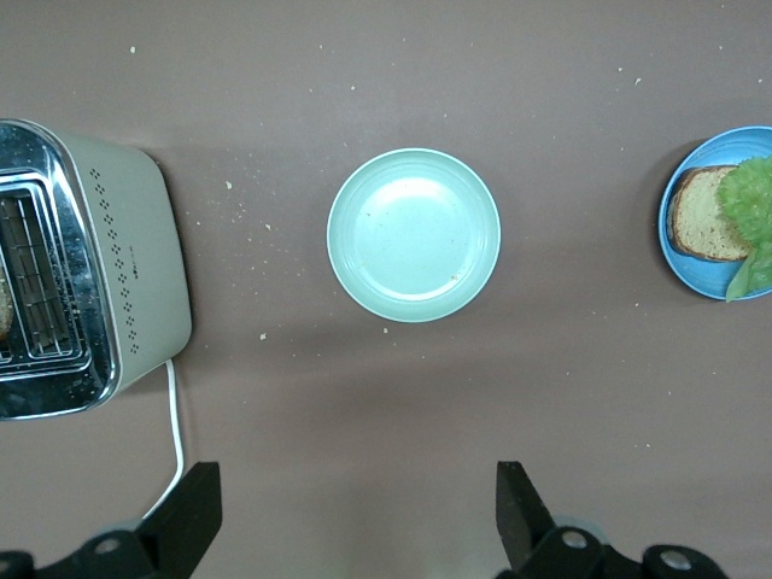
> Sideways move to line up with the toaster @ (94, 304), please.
left by 9.3 inches
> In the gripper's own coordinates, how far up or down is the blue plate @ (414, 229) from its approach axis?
up by 4.1 inches
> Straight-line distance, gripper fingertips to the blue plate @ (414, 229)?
16.2 inches
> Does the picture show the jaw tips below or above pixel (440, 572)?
above
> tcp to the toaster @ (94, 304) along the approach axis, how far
8.9 inches
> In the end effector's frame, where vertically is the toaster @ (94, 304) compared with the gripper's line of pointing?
up by 1.3 inches
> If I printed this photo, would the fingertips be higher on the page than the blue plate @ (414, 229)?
no
